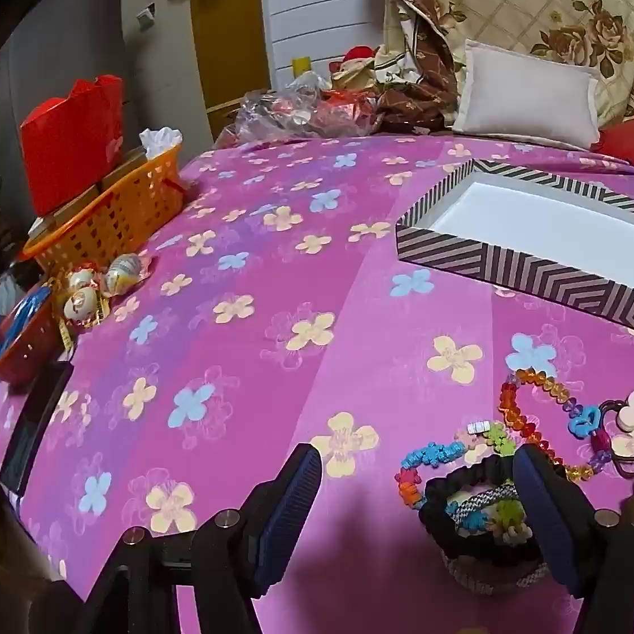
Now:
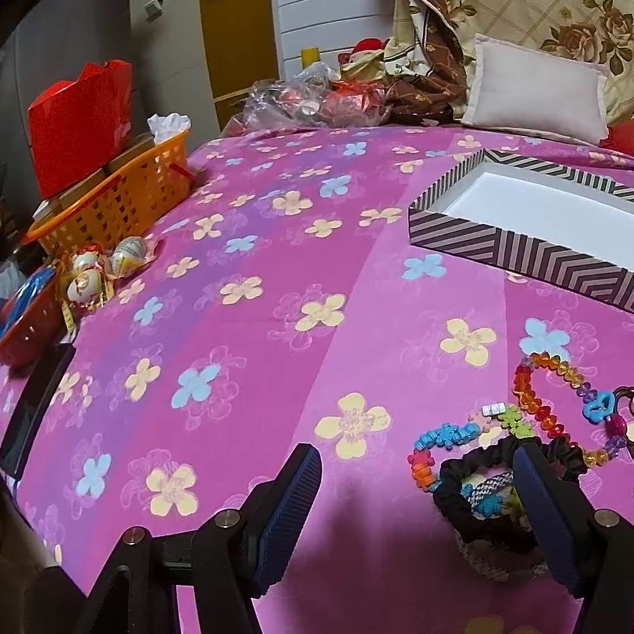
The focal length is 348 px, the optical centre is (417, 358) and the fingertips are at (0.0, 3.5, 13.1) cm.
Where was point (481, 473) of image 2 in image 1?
[466, 491]
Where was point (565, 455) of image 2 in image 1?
[553, 469]
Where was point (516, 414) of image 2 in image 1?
[501, 431]
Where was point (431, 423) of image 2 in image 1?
[418, 442]
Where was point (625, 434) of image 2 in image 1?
[610, 448]
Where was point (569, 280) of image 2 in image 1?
[557, 293]
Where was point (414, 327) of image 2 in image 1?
[402, 345]
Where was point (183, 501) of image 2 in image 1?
[182, 518]
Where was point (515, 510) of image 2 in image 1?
[498, 526]
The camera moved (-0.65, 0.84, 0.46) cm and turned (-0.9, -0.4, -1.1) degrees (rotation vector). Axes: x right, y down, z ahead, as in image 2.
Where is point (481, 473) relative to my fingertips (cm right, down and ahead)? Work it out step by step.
Match in image 1: (466, 491)
Lens distortion: too large to triangulate
Depth by eye ≈ 16.3 cm
Right of the camera ≈ 3.2 cm
Down from the camera ≈ 5.7 cm
Offset = (right, down, depth) - fingertips = (3.2, 5.7, 16.3) - (0.0, 3.5, 13.1) = (3.2, 2.2, 3.2) cm
Is that point where the fingertips would close? no
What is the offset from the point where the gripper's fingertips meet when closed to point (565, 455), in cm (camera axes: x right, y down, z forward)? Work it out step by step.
Match in image 1: (553, 469)
Lens distortion: too large to triangulate
Depth by eye ≈ 14.5 cm
Right of the camera ≈ 6.8 cm
Down from the camera ≈ 4.4 cm
Offset = (right, down, depth) - fingertips = (6.8, 4.4, 14.5) - (0.0, 3.5, 13.1) = (6.8, 0.9, 1.4) cm
Is that point where the fingertips would close? no
